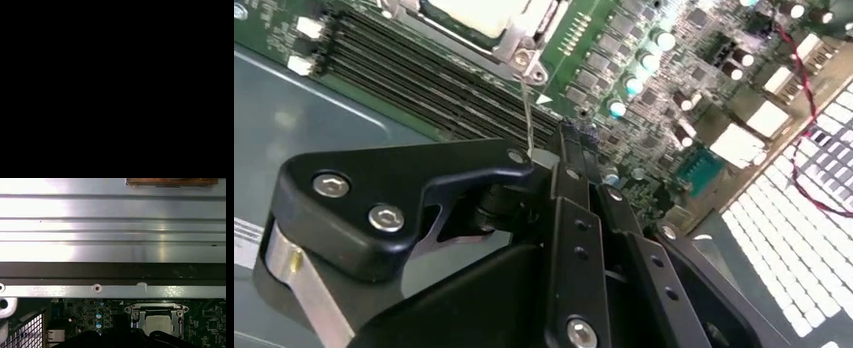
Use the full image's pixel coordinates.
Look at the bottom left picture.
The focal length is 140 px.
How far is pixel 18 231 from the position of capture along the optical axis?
0.24 m

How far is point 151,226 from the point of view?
24.8cm

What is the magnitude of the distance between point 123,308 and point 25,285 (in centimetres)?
17.3

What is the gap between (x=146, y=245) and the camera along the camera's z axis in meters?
0.25

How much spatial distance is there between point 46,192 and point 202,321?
339mm

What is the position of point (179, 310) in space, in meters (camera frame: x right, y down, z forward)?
(0.106, 0.072, 0.218)

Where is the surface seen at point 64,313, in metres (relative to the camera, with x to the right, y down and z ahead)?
(-0.075, 0.076, 0.219)

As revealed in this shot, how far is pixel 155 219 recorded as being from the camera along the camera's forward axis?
24.6 cm

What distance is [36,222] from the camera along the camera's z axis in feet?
0.80

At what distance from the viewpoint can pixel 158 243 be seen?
253 millimetres

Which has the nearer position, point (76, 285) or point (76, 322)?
point (76, 285)

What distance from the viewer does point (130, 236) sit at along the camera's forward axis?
250mm

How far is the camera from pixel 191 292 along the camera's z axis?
2.84 inches

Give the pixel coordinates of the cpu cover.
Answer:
(136, 318)

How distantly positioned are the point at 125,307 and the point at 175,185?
22.5cm

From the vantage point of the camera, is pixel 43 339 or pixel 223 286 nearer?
pixel 223 286

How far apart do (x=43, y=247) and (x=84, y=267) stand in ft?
0.69

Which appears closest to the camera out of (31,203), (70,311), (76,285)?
(76,285)
